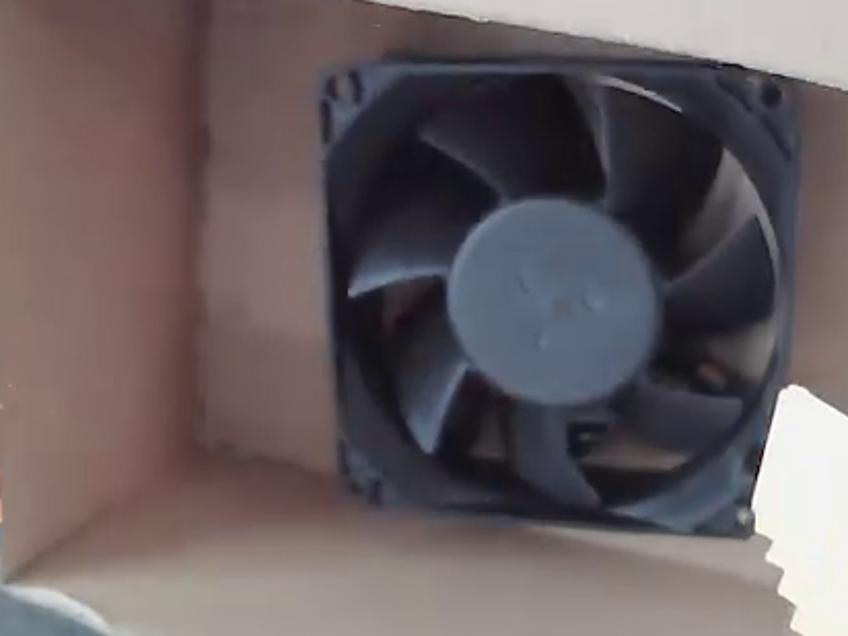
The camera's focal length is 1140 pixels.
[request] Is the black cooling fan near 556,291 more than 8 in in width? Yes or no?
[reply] no
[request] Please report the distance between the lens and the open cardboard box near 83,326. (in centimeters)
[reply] approx. 23.0 cm
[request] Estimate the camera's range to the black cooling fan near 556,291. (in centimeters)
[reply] approx. 21.7 cm
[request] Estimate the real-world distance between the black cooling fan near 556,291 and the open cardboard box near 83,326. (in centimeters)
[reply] approx. 9.6 cm
